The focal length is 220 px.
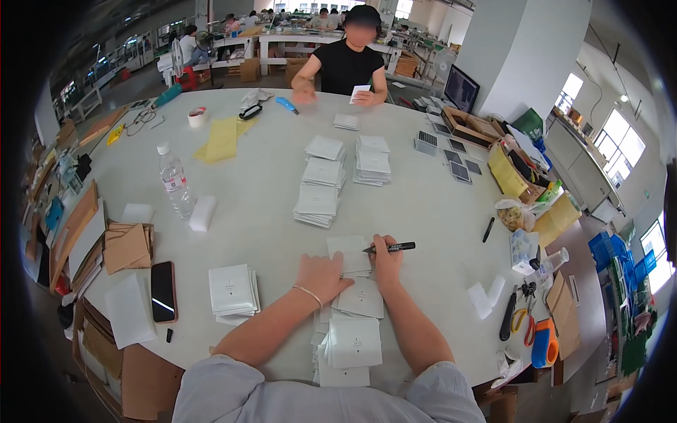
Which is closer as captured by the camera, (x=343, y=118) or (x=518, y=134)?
(x=343, y=118)

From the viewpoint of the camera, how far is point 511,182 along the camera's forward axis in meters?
0.697

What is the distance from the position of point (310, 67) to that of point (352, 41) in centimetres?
25.4

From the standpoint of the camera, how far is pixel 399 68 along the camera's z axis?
2.713 metres

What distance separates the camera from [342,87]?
38.35 inches

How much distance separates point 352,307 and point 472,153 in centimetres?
88.6

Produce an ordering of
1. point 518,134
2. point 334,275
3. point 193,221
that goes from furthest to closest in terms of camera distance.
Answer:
1. point 518,134
2. point 193,221
3. point 334,275

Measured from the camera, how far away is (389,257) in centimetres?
42.5

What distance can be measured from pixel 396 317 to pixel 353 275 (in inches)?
5.17

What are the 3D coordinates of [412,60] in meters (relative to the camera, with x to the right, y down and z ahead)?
(1.013, -2.497, 2.812)

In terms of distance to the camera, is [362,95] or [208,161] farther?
[362,95]

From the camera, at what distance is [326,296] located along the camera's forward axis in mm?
356

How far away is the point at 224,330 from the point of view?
37.6cm

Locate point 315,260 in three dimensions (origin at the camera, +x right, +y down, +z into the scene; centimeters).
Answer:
(-6.7, 9.3, 40.5)

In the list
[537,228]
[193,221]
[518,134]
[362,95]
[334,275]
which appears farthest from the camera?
[518,134]

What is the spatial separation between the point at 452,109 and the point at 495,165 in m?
0.433

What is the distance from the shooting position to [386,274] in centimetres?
41.5

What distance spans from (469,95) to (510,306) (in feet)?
4.240

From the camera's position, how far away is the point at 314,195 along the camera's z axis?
21.26 inches

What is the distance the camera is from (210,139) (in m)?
0.667

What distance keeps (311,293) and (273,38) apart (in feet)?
11.435

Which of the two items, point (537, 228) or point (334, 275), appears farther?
point (537, 228)

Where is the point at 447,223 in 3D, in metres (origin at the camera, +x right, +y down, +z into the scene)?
(0.292, 0.034, 0.609)
